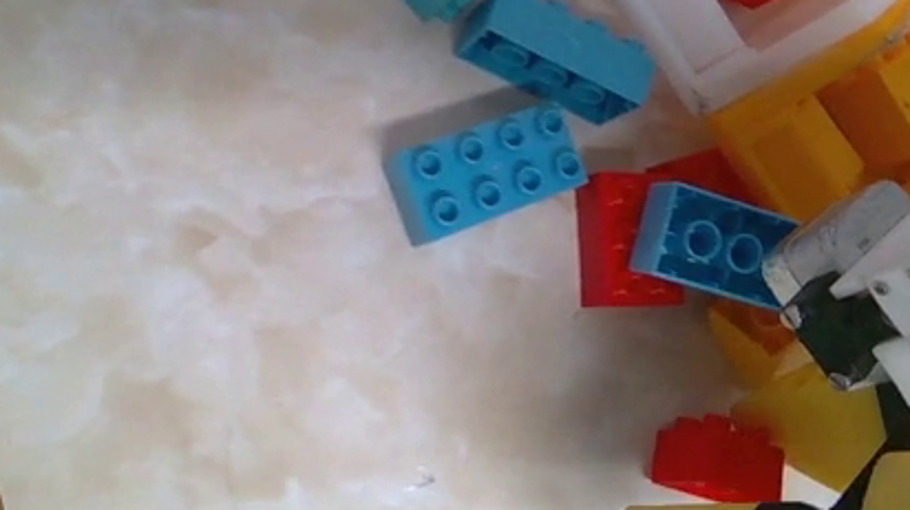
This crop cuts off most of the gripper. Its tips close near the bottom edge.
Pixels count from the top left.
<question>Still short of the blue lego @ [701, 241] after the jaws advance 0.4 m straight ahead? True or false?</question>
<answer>false</answer>
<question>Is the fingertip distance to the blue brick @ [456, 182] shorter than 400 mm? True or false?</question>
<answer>true</answer>
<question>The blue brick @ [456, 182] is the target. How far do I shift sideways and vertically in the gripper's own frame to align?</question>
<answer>0.008 m to the right, 0.058 m down</answer>
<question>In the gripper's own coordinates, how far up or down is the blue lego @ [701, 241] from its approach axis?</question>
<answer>0.078 m down</answer>
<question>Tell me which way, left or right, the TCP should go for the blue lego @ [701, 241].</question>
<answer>right</answer>
